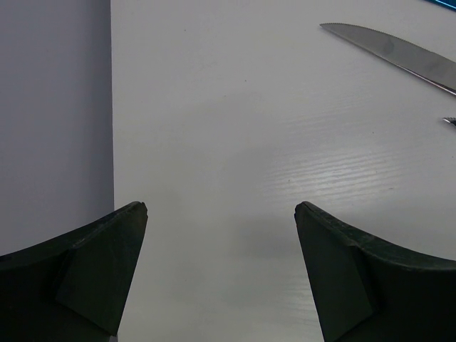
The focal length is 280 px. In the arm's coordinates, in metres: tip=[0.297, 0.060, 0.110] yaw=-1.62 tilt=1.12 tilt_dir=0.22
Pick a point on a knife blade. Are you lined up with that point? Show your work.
Knife blade: pixel (431, 67)
Spot straight below the gripper: (278, 210)
Offset right in the image ≈ 0.115 m
Offset up in the image ≈ 0.095 m
Image right, in the arm's axes = (cos(yaw), sin(yaw)) = (cos(-1.62), sin(-1.62)) = (-0.049, -0.999)
Image up, in the arm's axes = (-sin(yaw), cos(yaw)) = (0.999, -0.049)
Move = offset right · image right + offset up · image up = 0.115 · (-0.049, -0.999) + 0.095 · (0.999, -0.049) = (0.089, -0.120) m
New position = tip + move = (0.297, 0.060) + (0.089, -0.120) = (0.386, -0.060) m
Length of the move = √(0.089² + (-0.120)²) = 0.149 m
Lined up (within 0.02 m)? 0.149 ≥ 0.02, so no
